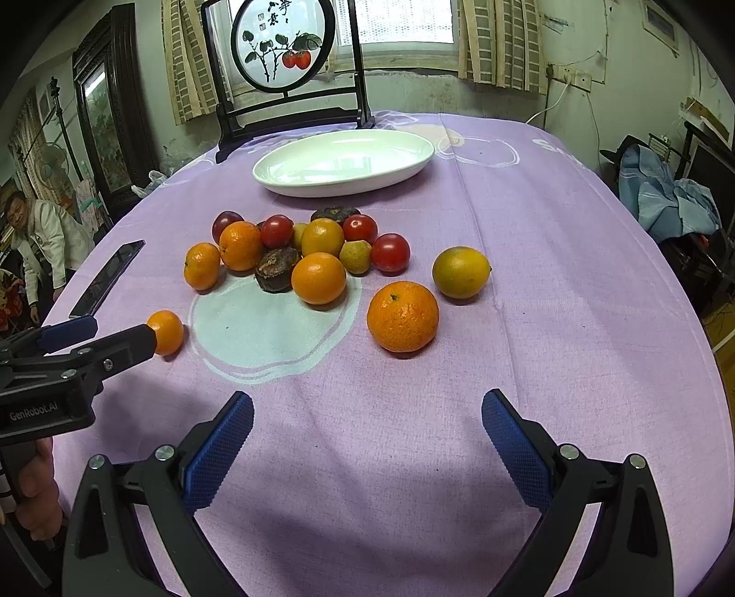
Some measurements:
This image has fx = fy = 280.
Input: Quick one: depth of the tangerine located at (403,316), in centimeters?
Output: 15.5
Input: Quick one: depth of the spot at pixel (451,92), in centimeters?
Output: 84.0
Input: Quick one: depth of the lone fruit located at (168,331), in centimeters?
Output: 17.4
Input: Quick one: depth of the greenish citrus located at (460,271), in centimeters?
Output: 17.8
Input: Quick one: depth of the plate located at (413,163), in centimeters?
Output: 28.1
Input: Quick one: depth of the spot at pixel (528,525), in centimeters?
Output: 9.5
